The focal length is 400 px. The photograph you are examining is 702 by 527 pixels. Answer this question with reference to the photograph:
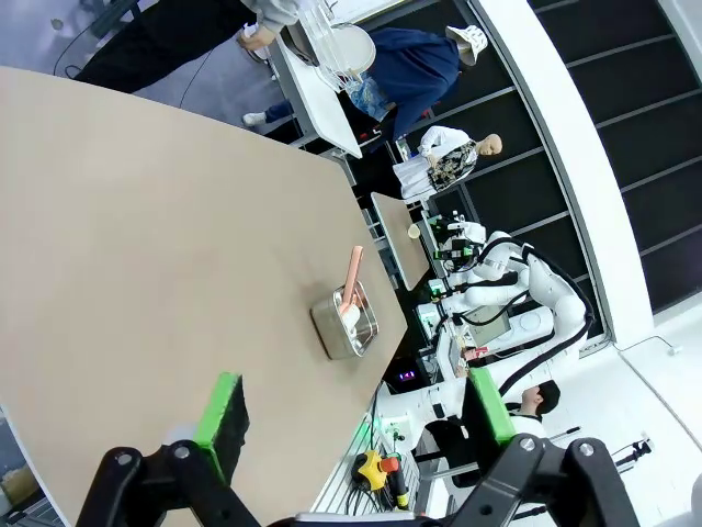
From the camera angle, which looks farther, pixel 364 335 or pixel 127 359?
pixel 364 335

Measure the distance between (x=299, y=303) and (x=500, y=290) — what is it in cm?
176.3

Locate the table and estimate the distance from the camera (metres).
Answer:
[133, 243], 0.372 metres

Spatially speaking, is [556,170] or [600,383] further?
[556,170]

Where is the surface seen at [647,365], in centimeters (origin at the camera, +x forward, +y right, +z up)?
(322.5, 307.2, -98.6)

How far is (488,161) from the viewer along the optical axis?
14.338ft

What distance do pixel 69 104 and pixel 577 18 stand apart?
16.715 feet

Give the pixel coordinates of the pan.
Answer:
(346, 321)

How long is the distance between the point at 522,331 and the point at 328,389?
13.682 feet

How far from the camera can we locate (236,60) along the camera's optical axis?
2.751 meters

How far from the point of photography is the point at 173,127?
19.78 inches

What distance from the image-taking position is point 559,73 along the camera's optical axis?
12.086 ft

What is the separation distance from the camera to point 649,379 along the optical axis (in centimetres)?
300.4

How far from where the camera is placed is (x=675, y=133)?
3313mm

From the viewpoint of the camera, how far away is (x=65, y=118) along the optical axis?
0.319 m

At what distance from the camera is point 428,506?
116.7 centimetres

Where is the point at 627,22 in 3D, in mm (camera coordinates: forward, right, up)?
(3221, 3293, 2924)

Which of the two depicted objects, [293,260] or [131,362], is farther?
[293,260]

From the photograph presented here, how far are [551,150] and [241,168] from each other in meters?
4.339
